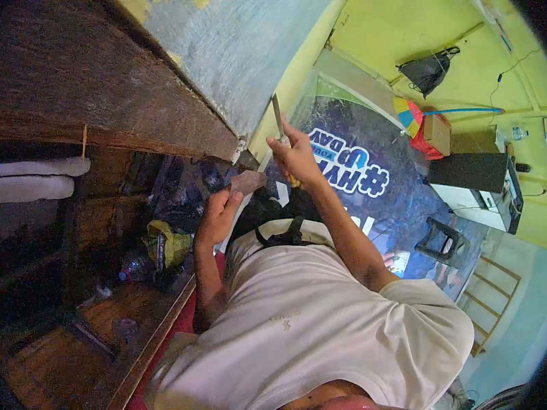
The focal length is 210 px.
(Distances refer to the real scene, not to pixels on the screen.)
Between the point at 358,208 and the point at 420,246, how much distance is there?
920 millimetres

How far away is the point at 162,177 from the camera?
1.362 meters

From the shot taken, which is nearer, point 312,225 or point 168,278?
point 312,225

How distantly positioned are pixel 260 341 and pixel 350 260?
28.0 centimetres

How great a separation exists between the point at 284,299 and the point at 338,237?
0.648 ft

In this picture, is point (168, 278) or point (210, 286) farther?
point (168, 278)

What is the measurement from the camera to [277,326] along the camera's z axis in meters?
0.213

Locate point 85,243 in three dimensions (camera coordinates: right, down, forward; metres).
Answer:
(-1.406, 0.296, 1.082)

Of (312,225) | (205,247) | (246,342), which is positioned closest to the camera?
(246,342)

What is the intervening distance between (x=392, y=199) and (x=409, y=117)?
78.3cm

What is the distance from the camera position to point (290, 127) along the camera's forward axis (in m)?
0.393

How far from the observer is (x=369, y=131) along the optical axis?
1532mm

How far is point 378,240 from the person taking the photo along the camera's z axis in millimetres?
1753

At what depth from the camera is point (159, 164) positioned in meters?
1.361

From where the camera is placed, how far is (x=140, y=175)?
1.272 metres

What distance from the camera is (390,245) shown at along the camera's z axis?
173.1cm

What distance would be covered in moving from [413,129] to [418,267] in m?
1.403

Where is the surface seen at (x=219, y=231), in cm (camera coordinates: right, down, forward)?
(-9.7, 4.9, 36.6)

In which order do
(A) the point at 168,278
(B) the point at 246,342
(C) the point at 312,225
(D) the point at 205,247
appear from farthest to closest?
(A) the point at 168,278
(C) the point at 312,225
(D) the point at 205,247
(B) the point at 246,342

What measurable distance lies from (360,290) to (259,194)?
1259 millimetres

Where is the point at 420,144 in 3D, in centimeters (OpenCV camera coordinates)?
(135.1, -54.4, 151.4)

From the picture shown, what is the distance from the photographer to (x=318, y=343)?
0.594ft
